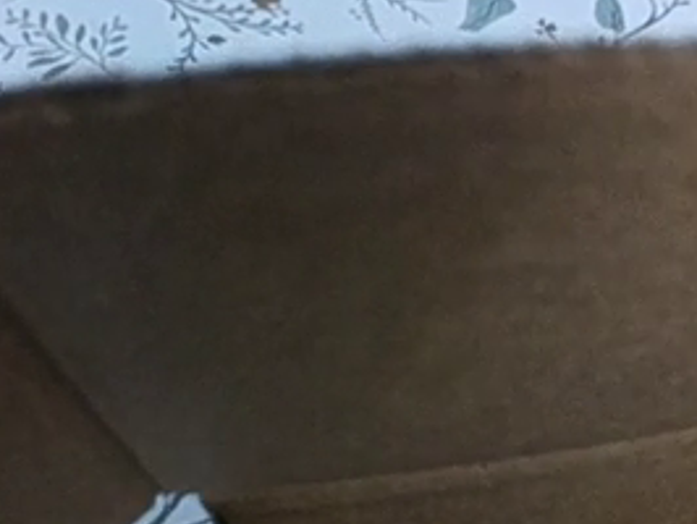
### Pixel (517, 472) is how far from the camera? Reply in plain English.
Around 3.2 inches.

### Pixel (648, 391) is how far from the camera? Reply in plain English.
Around 2.8 inches.

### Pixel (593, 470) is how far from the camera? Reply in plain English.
Around 3.4 inches.

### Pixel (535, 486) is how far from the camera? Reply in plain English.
Around 3.4 inches.

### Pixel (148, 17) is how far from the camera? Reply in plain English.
Around 12.7 inches.

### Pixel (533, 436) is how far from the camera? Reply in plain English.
Around 3.0 inches.

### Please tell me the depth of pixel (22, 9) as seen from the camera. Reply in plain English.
Around 12.4 inches.

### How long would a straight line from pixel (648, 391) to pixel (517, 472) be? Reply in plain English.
Looks like 0.7 inches.

